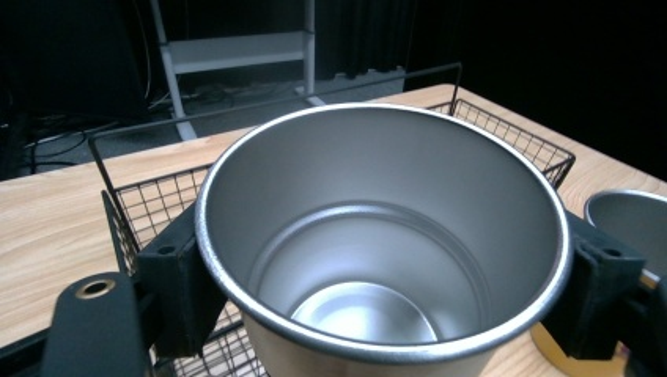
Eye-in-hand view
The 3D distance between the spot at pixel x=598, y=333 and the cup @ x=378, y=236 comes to 6 centimeters.
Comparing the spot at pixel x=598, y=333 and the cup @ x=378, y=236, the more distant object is the cup @ x=378, y=236.
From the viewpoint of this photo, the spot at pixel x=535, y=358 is 24 centimeters away.
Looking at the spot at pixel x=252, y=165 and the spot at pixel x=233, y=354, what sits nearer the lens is the spot at pixel x=252, y=165.
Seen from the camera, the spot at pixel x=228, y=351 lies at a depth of 23 centimeters.
